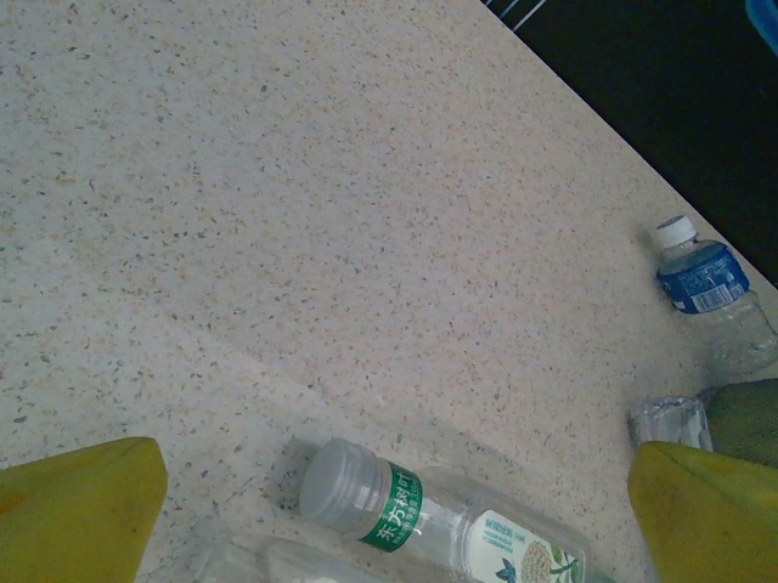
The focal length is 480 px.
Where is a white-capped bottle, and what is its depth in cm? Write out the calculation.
Position in the image: (703, 279)
Opposite edges: (668, 219), (756, 370)
Apparent span = sqrt((756 - 668)**2 + (370 - 219)**2) = 175 px
Real span ~ 16.7 cm
Depth = focal length * real span / apparent span = 480 * 16.7 / 175 = 45.8 cm
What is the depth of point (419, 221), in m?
0.337
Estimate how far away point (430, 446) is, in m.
0.294
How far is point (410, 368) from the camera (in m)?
0.301
